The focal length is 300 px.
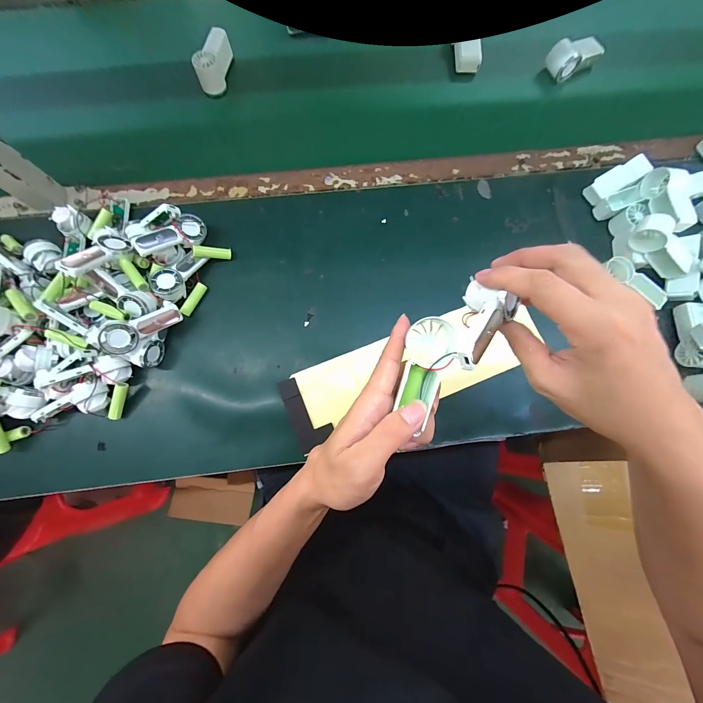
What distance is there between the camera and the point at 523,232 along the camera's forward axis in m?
0.459

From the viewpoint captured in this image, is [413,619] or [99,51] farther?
[99,51]

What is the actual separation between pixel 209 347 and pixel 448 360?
13.59 inches

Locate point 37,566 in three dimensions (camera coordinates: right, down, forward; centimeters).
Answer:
(-119.7, 81.9, 112.7)

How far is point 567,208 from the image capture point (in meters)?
0.471

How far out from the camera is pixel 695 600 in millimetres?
239

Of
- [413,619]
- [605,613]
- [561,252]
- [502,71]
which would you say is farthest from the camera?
[502,71]

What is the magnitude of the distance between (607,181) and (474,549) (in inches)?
24.00

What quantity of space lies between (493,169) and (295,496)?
548mm

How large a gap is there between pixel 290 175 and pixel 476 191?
298 mm

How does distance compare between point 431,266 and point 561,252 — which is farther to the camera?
point 431,266

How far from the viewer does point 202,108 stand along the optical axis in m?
0.513

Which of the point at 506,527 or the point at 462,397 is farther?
the point at 506,527

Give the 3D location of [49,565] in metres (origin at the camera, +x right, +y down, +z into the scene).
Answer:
(-1.204, 0.853, 1.178)

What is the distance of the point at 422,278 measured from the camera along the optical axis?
0.425 metres

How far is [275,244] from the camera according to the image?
1.476 feet

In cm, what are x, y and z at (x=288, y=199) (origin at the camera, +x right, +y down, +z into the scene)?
(-9.9, -23.8, 46.3)

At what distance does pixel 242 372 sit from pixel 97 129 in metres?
0.443

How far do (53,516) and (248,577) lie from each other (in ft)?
2.643

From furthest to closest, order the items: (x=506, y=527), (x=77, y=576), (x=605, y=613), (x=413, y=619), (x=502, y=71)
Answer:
(x=77, y=576), (x=506, y=527), (x=502, y=71), (x=605, y=613), (x=413, y=619)

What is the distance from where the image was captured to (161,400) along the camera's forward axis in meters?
0.413

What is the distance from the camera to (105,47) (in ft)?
1.835

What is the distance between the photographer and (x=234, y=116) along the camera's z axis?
53.0 centimetres
